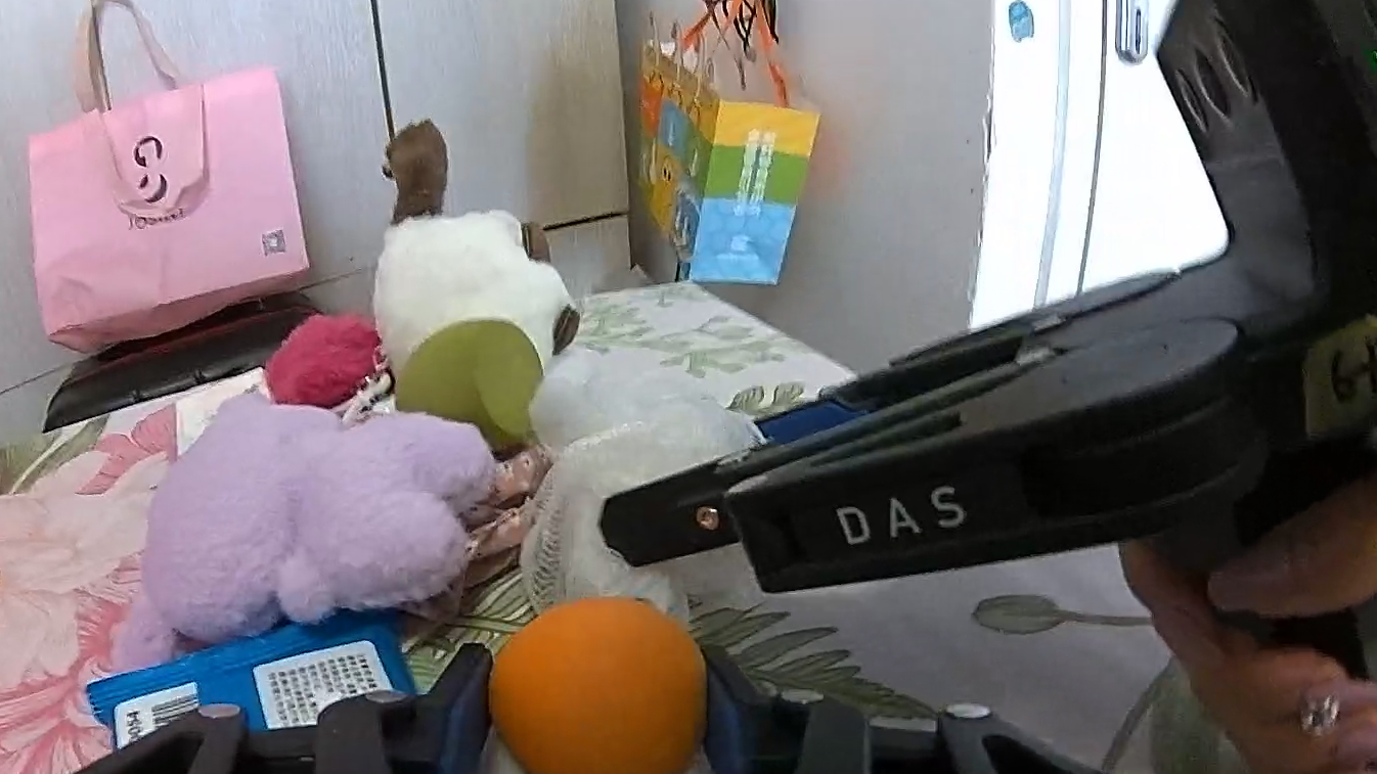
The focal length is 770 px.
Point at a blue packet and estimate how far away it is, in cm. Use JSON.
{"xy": [284, 673], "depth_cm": 16.1}
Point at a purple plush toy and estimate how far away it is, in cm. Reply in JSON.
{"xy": [302, 515], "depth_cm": 17.0}
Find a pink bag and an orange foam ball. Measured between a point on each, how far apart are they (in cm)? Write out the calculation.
Pink bag: at (166, 201), depth ≈ 70.0 cm
Orange foam ball: at (597, 695), depth ≈ 12.4 cm
Offset in the image plane ≈ 57.2 cm
Depth offset = 70.0 - 12.4 = 57.6 cm
Total distance = √(offset in the image plane² + depth offset²) = √(57.2² + 57.6²) = 81.2 cm
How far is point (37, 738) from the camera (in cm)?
16.4
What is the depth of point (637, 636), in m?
0.129
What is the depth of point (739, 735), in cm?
11.3
